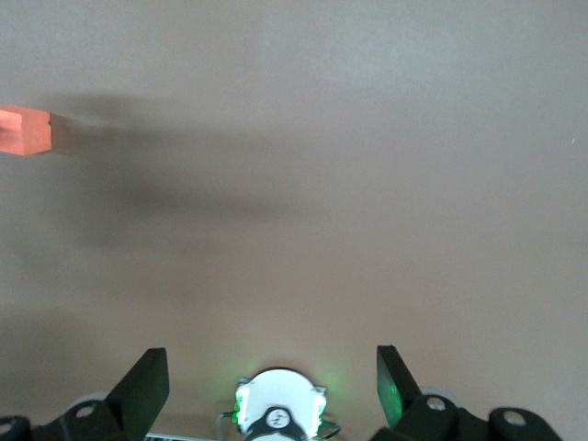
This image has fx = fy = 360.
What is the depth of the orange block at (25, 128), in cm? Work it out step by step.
Actual span: about 7.6 cm
Opposite edges: (25, 107), (25, 154)
Span in the image = 154 - 107 = 47 px
Depth = focal length * actual span / span in the image = 360 * 7.6 / 47 = 58.2 cm
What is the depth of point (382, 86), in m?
0.545
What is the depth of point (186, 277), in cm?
69.1
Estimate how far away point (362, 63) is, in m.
0.536
